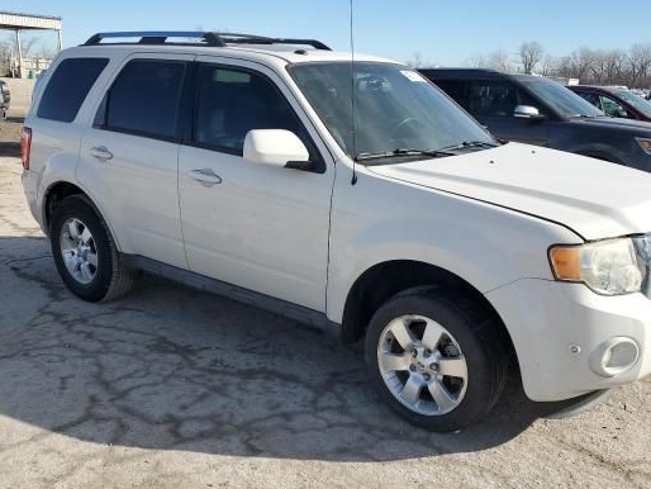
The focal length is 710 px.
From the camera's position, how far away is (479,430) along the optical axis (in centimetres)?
360

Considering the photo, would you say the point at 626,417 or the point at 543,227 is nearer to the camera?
the point at 543,227

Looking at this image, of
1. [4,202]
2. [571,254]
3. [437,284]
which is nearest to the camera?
[571,254]

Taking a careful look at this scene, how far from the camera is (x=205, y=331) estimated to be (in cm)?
496

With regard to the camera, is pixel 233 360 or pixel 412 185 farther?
pixel 233 360

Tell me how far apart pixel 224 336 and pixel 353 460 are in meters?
1.78

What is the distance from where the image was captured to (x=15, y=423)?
3682 millimetres

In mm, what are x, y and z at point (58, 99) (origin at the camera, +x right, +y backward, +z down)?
(-2042, -5524, -1112)

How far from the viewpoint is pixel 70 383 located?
4.14 m

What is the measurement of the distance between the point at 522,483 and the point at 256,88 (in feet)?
8.61

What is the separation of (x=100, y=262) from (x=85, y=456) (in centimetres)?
216

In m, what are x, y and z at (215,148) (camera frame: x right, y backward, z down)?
(-0.67, -4.34, -0.58)

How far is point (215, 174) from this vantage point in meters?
4.26

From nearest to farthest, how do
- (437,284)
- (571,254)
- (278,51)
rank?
1. (571,254)
2. (437,284)
3. (278,51)

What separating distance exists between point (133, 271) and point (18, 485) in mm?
2399

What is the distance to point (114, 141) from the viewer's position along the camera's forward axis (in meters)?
4.95

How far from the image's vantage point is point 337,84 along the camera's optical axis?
4215 millimetres

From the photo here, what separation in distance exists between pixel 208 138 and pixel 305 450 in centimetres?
203

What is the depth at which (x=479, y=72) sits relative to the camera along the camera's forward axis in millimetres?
9503

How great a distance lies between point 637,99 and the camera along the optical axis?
11630 mm

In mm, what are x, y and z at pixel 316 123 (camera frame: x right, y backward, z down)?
(-51, -3874, -662)

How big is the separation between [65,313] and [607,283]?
389cm

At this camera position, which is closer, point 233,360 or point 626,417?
point 626,417
